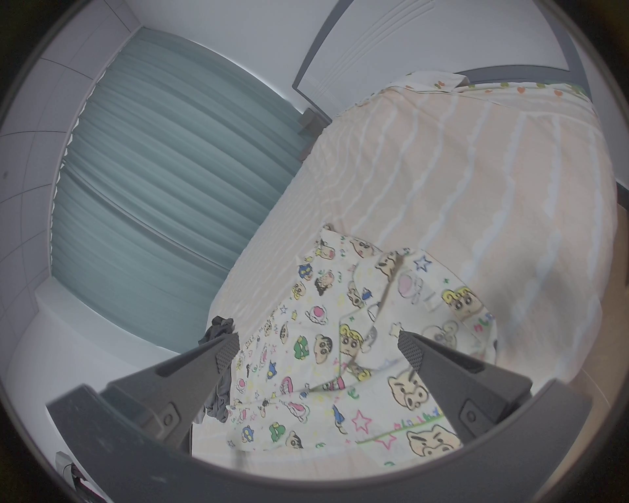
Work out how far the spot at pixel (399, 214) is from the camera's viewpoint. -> Around 28.7 cm.
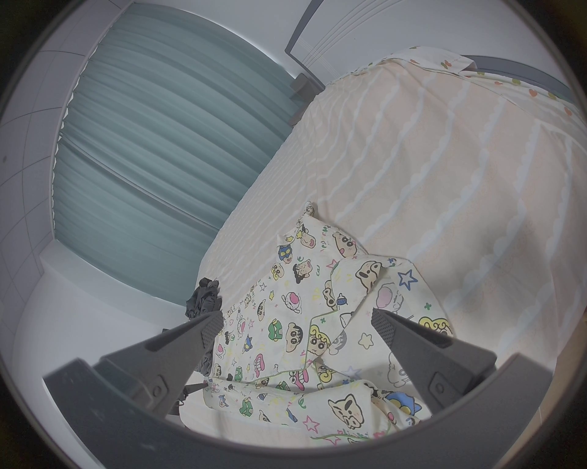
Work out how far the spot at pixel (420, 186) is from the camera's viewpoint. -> Around 19.3 cm.
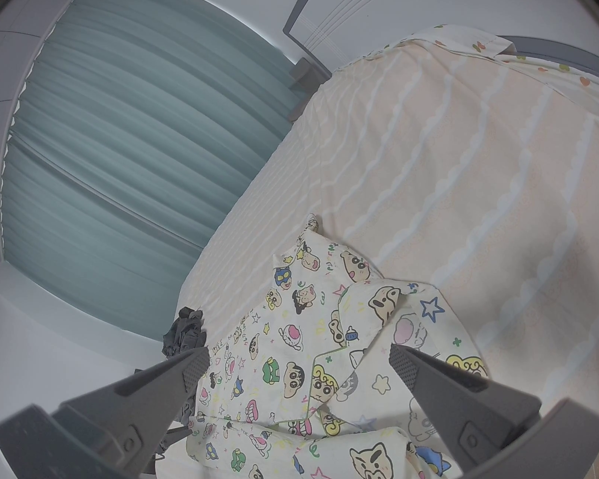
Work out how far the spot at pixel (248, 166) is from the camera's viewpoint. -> Around 147.2 cm.
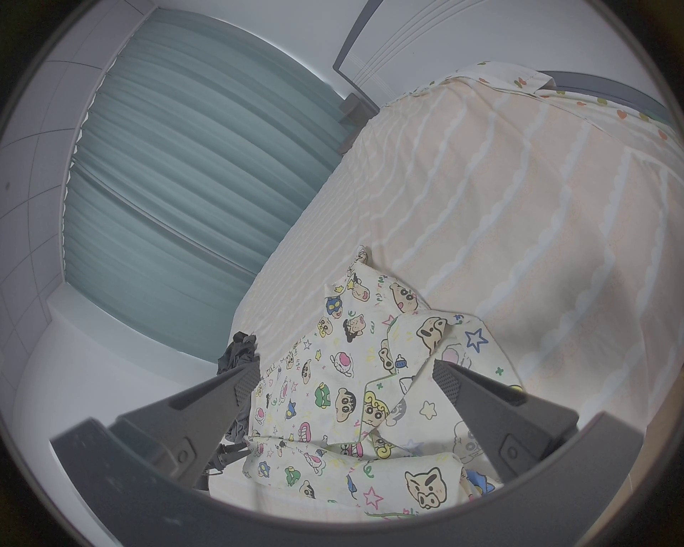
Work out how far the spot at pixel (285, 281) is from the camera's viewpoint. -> Around 77.8 cm.
